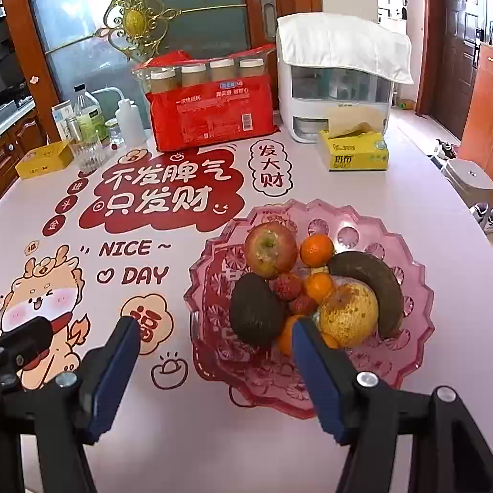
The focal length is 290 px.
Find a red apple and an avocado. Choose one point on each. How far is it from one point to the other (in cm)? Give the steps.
Red apple: pixel (271, 244), depth ≈ 32.2 cm
Avocado: pixel (258, 313), depth ≈ 27.9 cm
Offset across the image ≈ 7.1 cm
Depth offset = 32.2 - 27.9 = 4.3 cm
Straight-line distance = √(offset across the image² + depth offset²) = √(7.1² + 4.3²) = 8.3 cm
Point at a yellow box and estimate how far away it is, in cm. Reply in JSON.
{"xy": [353, 152], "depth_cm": 49.6}
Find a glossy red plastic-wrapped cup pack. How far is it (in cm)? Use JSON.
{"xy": [202, 100], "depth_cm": 57.8}
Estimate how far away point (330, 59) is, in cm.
44.2
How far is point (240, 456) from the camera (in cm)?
23.7
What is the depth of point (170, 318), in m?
0.363
